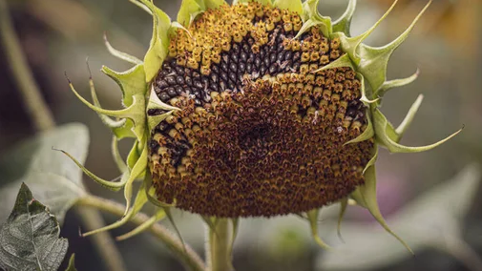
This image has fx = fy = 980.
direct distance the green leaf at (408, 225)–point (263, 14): 265mm
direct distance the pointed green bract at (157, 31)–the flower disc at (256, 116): 61mm
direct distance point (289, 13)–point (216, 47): 39mm
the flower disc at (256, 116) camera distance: 461mm
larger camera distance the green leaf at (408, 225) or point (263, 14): The green leaf at (408, 225)
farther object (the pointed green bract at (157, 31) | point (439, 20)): Point (439, 20)
